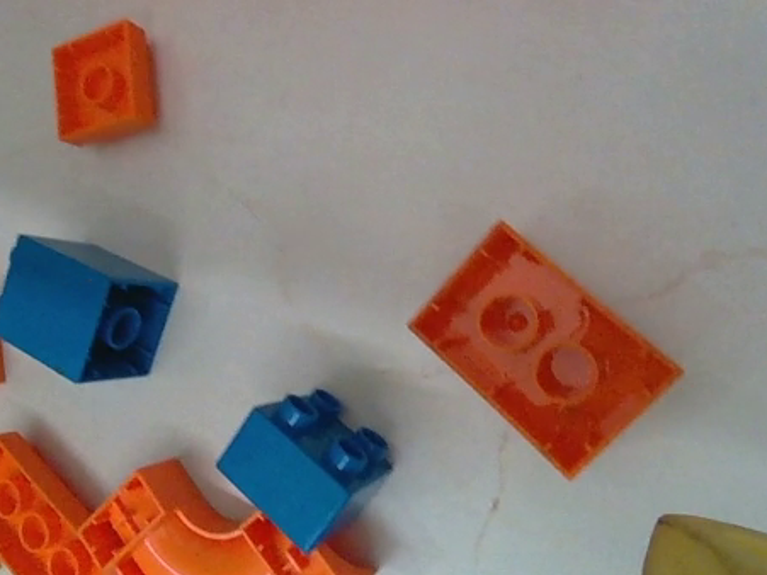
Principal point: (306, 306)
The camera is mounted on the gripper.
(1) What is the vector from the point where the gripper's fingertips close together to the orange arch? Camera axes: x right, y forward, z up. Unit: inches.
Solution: (-0.9, 3.6, -1.6)
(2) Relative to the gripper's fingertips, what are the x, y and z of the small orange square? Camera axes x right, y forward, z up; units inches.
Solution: (-2.6, 4.8, 4.2)
